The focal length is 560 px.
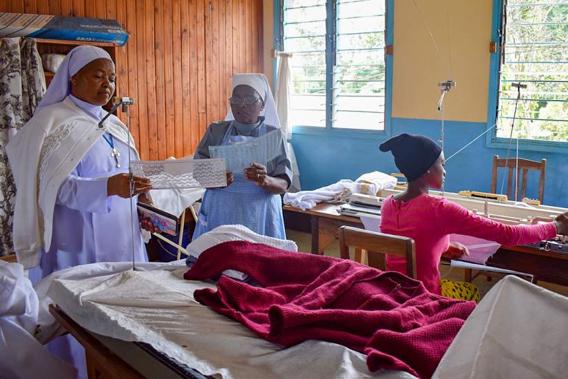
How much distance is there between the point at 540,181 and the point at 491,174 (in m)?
0.77

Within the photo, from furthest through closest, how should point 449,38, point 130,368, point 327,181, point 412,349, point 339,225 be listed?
point 327,181 > point 449,38 > point 339,225 > point 130,368 > point 412,349

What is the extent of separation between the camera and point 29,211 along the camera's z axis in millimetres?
2342

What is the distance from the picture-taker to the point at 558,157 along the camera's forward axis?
14.5 ft

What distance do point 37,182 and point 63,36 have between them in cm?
236

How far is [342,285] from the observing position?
1.48 metres

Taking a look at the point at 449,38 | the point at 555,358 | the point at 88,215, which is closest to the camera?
the point at 555,358

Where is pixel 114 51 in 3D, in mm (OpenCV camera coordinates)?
(-1473, -1201, 4871)

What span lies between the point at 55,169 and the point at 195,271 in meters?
0.89

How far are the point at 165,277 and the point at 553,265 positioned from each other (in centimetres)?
183

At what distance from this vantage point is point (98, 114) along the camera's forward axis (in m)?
2.59

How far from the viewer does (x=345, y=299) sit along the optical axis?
146 centimetres

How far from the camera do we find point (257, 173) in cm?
270

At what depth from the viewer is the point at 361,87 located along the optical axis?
18.1ft

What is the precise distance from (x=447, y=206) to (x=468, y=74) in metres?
2.81

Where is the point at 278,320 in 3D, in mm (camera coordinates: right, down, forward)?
(-13, 304, 1300)

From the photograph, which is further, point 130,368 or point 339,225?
point 339,225

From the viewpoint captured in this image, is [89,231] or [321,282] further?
[89,231]

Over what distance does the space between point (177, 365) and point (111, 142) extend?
1.51 meters

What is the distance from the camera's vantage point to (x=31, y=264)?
2365 millimetres

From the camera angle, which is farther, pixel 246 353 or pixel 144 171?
pixel 144 171

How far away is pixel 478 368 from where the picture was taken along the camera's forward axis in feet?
3.15

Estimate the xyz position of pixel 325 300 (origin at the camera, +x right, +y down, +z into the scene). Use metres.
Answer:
(0.11, 0.28, 1.43)
